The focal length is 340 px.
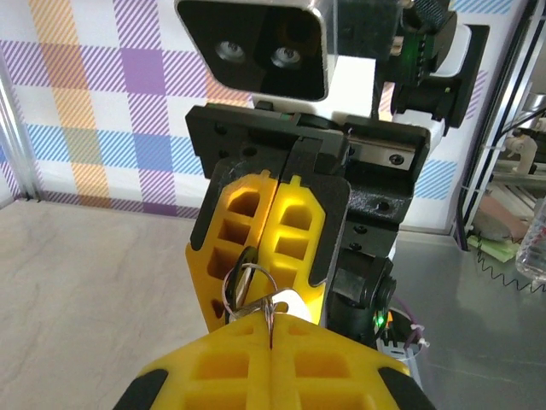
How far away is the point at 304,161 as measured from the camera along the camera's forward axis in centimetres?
12.4

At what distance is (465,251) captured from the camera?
68.2 cm

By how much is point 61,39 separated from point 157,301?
0.573m

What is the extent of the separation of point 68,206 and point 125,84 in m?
0.312

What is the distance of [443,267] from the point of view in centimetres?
63.5

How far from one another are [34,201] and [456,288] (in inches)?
37.59

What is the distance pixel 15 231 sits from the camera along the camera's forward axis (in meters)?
0.680

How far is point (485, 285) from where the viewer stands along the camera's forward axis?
0.592 meters

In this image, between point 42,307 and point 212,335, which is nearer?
point 212,335

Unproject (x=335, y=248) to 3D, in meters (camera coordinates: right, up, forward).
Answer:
(0.023, -0.015, 0.114)

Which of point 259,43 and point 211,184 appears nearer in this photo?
point 259,43

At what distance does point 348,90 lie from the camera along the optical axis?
0.421 feet

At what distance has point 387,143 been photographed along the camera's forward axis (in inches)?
5.32

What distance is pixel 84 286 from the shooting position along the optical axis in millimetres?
552

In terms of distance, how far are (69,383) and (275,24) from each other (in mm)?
484

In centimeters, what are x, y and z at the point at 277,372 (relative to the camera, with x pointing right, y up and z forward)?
(0.2, -3.1, 6.3)

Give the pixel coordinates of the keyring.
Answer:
[245, 286]

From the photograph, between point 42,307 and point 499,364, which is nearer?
point 499,364
